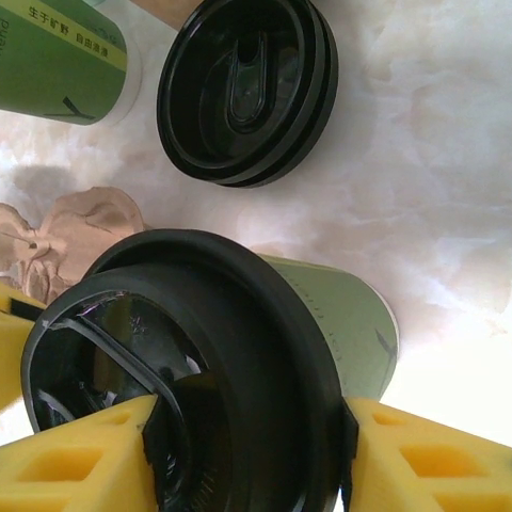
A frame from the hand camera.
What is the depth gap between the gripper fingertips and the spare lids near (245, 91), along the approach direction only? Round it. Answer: 14 cm
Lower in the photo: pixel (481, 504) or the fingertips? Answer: pixel (481, 504)
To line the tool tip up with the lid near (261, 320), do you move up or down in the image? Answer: up
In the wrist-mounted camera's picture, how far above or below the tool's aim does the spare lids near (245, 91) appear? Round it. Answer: up: 6 cm
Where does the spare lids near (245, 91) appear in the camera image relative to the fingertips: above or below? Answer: above
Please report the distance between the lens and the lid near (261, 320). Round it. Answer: 9 cm
